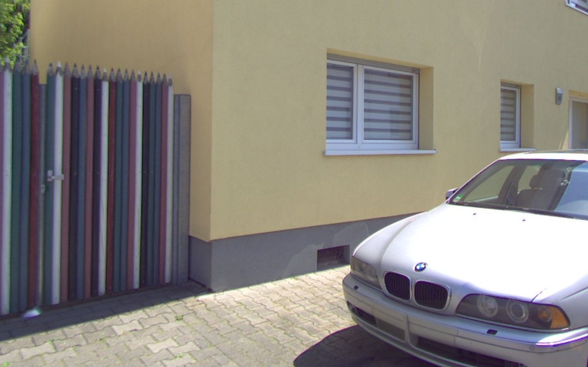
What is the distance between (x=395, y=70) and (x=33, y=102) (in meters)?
4.36

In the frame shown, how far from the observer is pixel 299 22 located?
506 centimetres

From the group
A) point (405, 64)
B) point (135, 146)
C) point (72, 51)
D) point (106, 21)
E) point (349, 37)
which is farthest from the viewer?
point (72, 51)

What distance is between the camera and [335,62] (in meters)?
5.79

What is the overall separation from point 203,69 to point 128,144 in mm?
972

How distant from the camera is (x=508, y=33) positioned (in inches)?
300

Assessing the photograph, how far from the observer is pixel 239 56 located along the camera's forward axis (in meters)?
4.65

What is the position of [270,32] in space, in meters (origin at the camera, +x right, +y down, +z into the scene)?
(-0.25, -1.50, 4.85)

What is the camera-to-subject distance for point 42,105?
4051 mm

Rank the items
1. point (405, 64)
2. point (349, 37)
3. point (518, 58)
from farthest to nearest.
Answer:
1. point (518, 58)
2. point (405, 64)
3. point (349, 37)

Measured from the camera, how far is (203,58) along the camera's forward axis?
15.2ft

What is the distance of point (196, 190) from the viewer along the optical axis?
4841mm

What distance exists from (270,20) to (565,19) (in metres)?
7.05

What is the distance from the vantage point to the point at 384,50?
5.88 meters

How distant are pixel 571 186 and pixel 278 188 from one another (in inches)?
135

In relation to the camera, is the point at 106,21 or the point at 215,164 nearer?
the point at 215,164

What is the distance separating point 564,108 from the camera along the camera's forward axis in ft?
29.8

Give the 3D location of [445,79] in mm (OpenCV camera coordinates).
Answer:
(2175, -1427, 6645)

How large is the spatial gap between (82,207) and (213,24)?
6.44ft

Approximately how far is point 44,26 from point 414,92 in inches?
333

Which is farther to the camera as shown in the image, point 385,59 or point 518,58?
point 518,58

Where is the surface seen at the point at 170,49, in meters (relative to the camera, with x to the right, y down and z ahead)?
(-1.35, -1.42, 5.23)

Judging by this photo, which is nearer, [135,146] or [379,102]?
[135,146]
